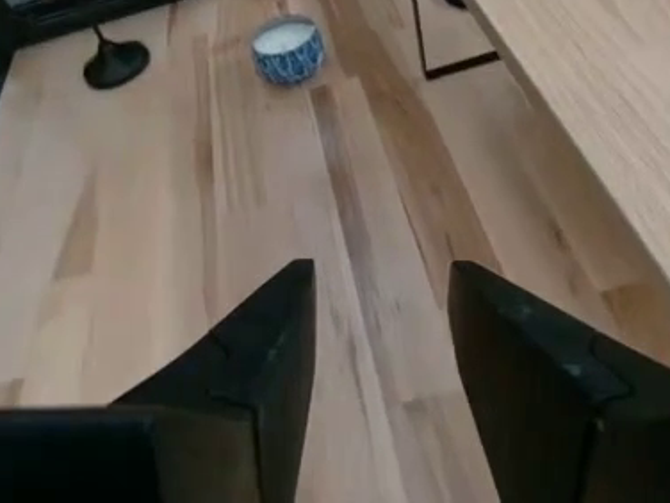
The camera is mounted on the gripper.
1. How wide must the gripper open to fit around the blue-patterned candle tin @ 287,56?
5.9 centimeters.
2. What's the depth to the blue-patterned candle tin @ 287,56?
48.3 centimeters.
